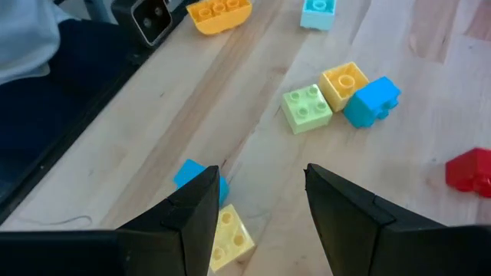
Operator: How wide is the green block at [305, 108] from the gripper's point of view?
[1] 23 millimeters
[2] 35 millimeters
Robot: 2
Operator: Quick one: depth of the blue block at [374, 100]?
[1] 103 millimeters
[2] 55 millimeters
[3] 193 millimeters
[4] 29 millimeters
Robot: 3
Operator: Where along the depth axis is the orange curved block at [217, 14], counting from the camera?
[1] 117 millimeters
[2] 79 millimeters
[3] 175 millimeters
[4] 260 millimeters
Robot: 4
